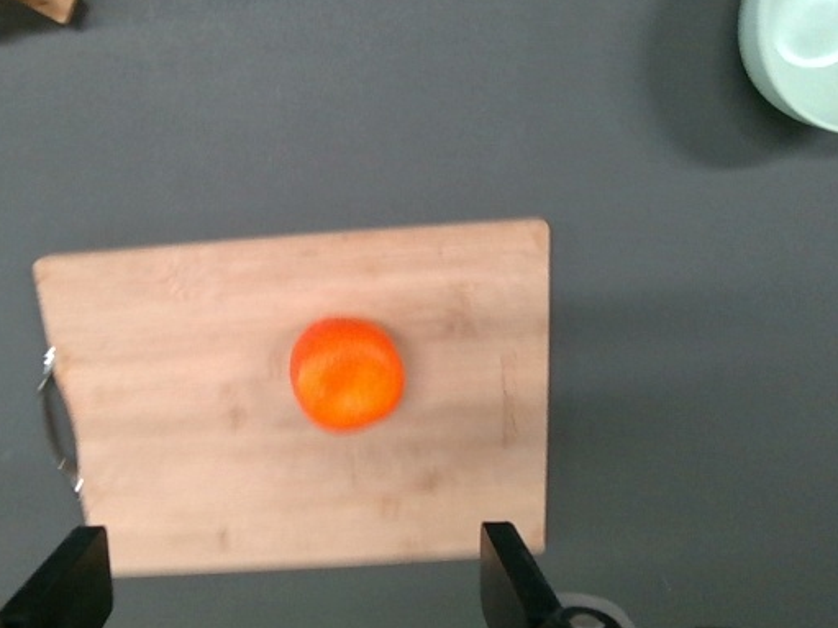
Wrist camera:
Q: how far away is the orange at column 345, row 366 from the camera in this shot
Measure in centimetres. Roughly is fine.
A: The depth is 37 cm.
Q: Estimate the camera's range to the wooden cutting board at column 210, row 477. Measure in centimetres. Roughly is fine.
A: Looks like 45 cm.
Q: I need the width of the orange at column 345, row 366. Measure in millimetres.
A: Maybe 65 mm.
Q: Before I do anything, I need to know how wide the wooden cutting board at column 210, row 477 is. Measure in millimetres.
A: About 327 mm, judging by the image.
